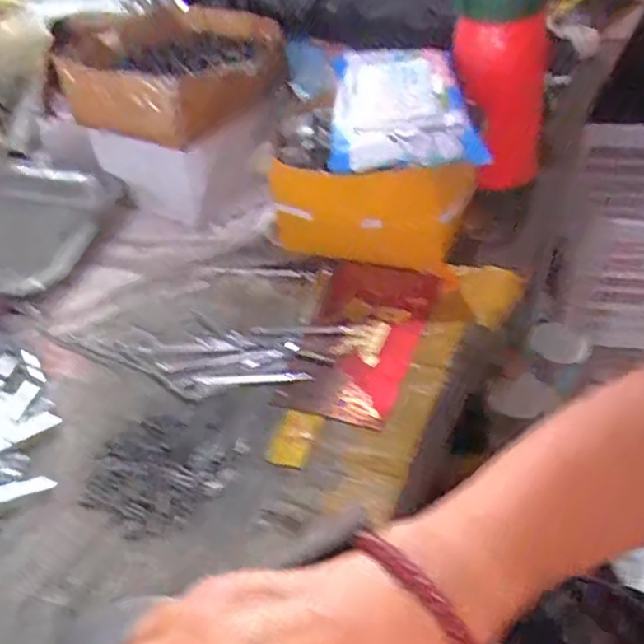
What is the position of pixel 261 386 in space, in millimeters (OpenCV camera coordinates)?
(-44, 47, 466)

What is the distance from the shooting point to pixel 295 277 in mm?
558

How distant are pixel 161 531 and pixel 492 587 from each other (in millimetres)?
209

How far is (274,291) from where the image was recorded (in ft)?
1.80

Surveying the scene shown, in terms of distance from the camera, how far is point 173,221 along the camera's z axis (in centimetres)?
65.0

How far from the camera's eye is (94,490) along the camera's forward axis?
41.3cm

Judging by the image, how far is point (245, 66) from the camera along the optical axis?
63.3 centimetres

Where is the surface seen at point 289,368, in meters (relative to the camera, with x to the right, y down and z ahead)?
(-0.024, 0.034, 0.470)

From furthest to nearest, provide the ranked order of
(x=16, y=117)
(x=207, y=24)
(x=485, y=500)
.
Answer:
1. (x=16, y=117)
2. (x=207, y=24)
3. (x=485, y=500)

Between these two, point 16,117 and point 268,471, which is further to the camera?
point 16,117

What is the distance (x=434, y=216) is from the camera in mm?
513

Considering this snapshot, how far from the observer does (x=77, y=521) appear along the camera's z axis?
39.6cm

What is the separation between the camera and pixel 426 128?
478 mm

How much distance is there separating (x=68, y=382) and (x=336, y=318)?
211mm

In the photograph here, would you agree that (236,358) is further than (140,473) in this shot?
Yes

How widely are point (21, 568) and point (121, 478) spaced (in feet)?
0.25

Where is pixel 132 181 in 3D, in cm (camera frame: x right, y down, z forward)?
(-19.3, -14.3, 64.7)

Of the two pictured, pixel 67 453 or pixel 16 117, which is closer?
pixel 67 453

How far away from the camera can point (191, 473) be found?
0.41 metres

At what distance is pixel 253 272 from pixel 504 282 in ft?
0.71

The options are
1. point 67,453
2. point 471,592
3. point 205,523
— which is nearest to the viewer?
point 471,592

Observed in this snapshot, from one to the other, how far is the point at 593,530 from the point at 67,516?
1.007 ft

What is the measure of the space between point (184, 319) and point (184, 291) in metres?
0.03
